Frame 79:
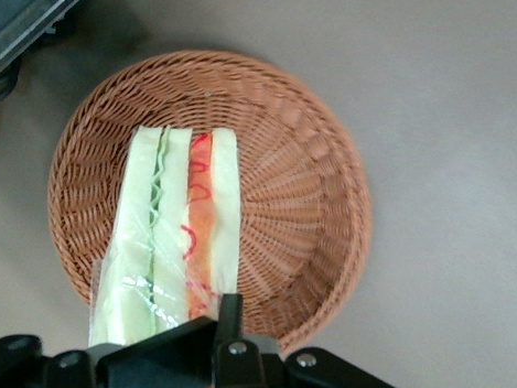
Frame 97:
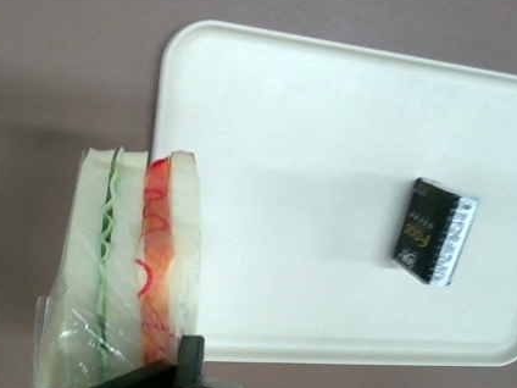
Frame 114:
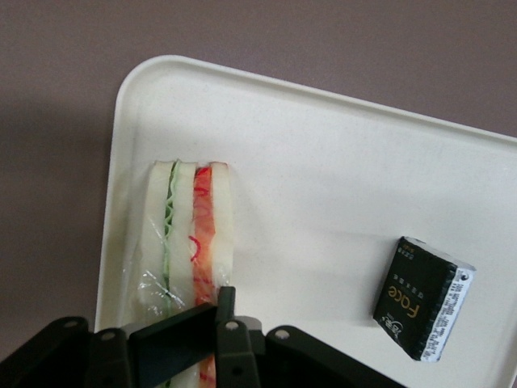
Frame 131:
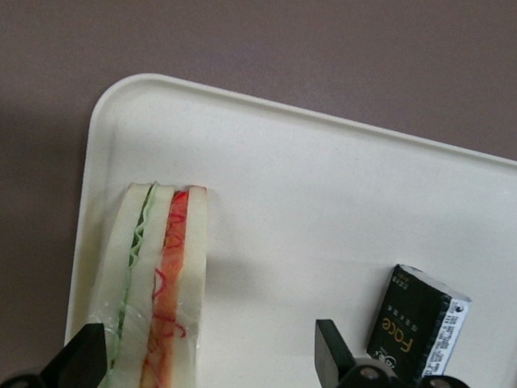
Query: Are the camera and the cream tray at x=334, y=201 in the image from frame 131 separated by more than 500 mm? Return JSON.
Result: {"estimate": false}
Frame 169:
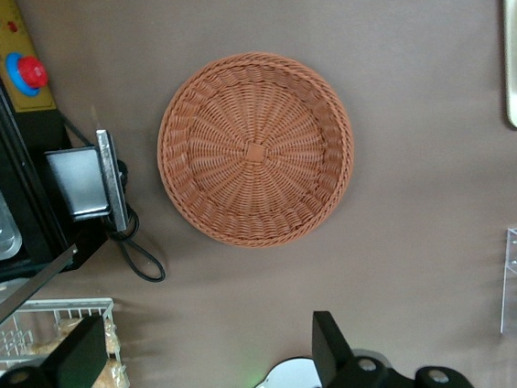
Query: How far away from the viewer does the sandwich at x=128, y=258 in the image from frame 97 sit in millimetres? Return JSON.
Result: {"estimate_mm": 160}
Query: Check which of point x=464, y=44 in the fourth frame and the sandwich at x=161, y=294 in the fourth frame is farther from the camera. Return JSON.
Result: {"estimate": "point x=464, y=44 in the fourth frame"}
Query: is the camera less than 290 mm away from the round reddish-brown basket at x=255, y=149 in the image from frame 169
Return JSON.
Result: {"estimate": false}
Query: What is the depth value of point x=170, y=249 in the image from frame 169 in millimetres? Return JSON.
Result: {"estimate_mm": 635}
